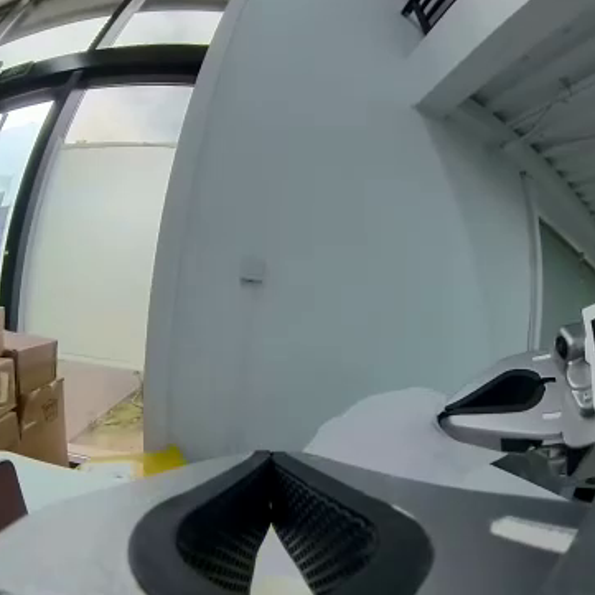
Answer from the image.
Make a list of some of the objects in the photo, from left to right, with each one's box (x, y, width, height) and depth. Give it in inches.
cardboard box: [18, 379, 51, 87], 31.1 in
yellow object: [77, 445, 111, 33], 26.1 in

